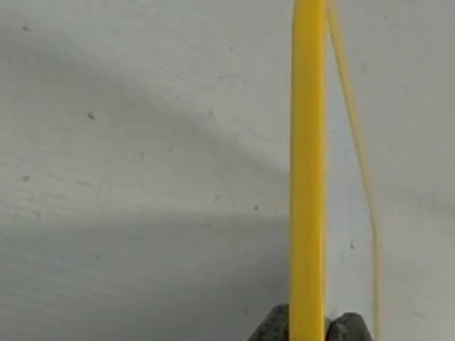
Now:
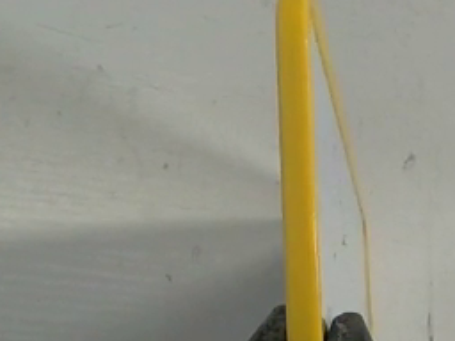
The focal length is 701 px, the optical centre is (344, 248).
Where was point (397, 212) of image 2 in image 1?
out of view
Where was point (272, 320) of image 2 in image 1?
on the gripper
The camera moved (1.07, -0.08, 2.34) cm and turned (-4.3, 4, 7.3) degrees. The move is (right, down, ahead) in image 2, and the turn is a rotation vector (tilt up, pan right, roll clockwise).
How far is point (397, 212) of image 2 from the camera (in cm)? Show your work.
Same point in image 1: out of view, so can't triangulate
Estimated depth ~ 43.5 cm
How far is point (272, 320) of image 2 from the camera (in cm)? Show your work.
Same point in image 1: it moves with the camera, so can't triangulate
Estimated depth ~ 13.6 cm
